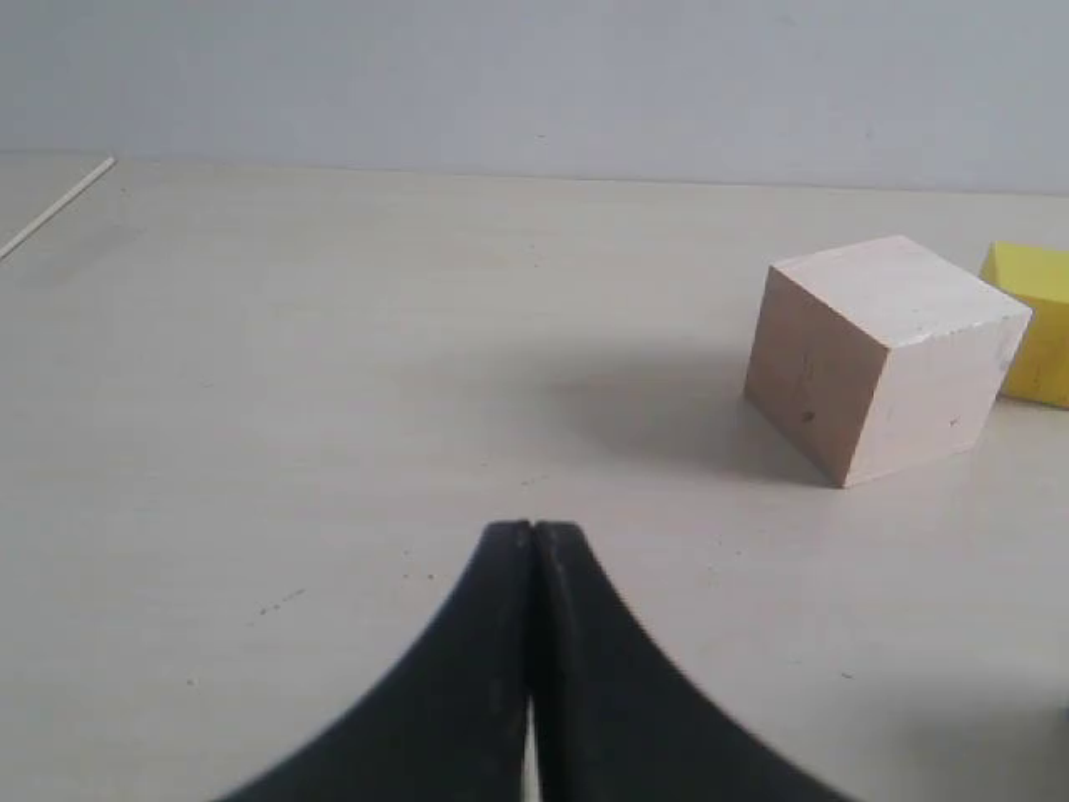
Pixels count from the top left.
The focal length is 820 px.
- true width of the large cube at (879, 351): 11.7 cm
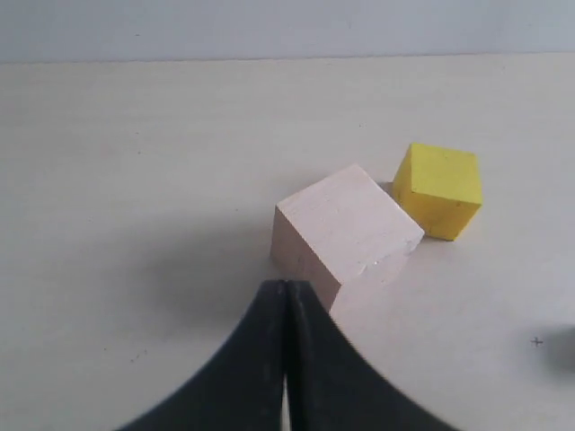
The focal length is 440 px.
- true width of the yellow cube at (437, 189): 8.6 cm
